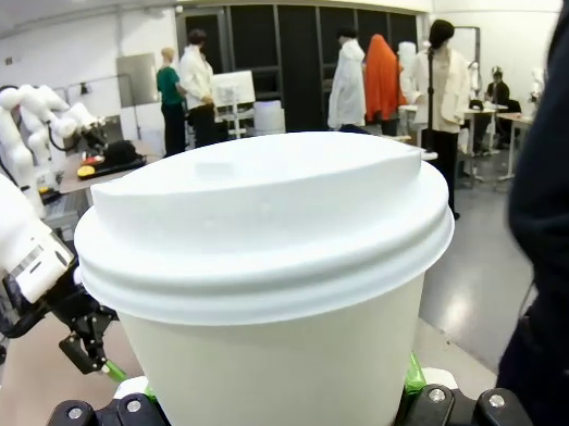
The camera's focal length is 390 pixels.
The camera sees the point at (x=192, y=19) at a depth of 5.6 m.
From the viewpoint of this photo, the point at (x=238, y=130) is 5.0 m away.
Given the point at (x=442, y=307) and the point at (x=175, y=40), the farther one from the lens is the point at (x=175, y=40).
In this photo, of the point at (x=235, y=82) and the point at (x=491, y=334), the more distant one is the point at (x=235, y=82).
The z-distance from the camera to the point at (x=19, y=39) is 4.6 m.
